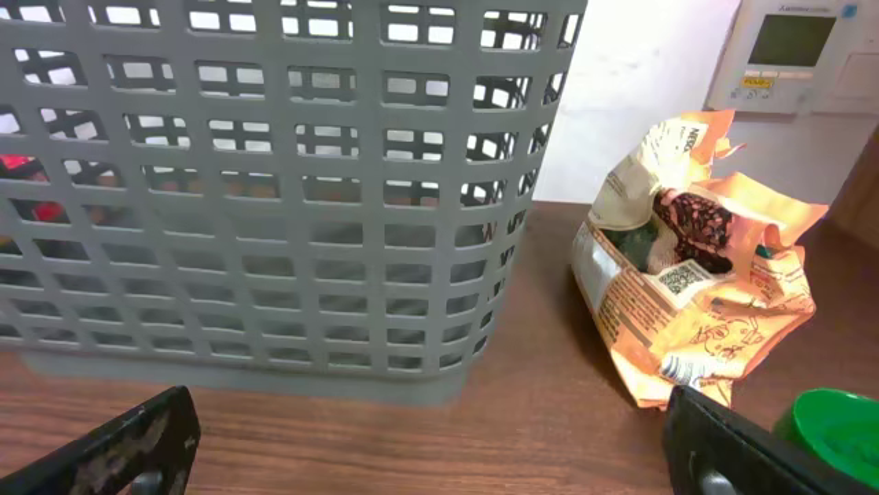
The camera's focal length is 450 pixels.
Input: Tell me if the green lid is further right than the fingers.
Output: Yes
Input: From the tips of the fingers, how far is it to the orange snack bag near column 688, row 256?
Output: 26.7 cm
Input: The green lid — how far ahead of the fingertips along the approach axis?
Output: 8.6 cm
Input: What up/down adjustment of the end effector, in its own frame, centers it on the green lid?
Output: Down: 9.3 cm
